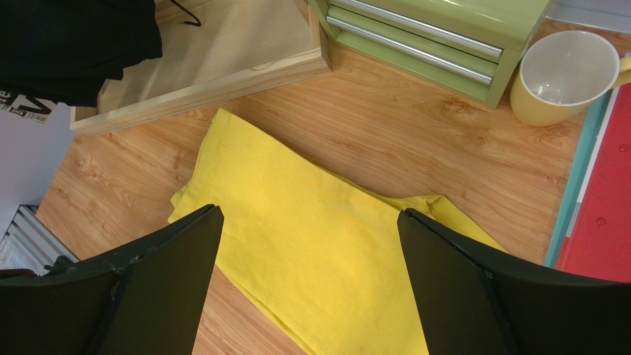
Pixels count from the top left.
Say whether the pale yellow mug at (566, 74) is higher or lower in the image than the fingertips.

The pale yellow mug at (566, 74) is higher in the image.

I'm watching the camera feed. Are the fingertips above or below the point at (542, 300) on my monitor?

The fingertips appear above the point at (542, 300) in the image.

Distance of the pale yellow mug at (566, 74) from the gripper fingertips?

About 372 millimetres straight-line.

